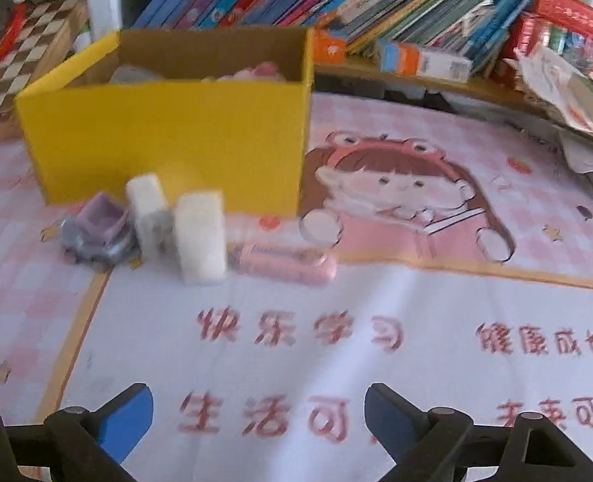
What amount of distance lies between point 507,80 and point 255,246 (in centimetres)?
58.1

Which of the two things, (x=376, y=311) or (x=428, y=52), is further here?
(x=428, y=52)

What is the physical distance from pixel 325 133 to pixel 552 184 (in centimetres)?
30.2

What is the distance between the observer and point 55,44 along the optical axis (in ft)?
1.549

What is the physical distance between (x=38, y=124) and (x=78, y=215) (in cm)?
9.9

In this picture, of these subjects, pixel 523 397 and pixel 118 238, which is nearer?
pixel 523 397

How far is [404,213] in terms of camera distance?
36.1 cm

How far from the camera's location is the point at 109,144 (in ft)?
0.961

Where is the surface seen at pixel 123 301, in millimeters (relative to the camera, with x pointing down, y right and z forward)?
(40, -120, 263)

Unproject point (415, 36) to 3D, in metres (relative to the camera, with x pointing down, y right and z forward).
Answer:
(-0.329, 0.193, 0.574)

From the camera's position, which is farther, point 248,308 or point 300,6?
point 300,6

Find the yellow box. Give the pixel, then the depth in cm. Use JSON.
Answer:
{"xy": [167, 143], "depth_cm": 29.3}

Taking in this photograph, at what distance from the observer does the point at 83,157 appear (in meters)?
0.301

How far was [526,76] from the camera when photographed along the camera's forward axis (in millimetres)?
461

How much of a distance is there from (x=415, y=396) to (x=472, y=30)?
0.589 metres

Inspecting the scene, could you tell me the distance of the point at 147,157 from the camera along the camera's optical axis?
302 millimetres

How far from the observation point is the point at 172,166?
0.308m

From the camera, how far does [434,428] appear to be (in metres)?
0.080
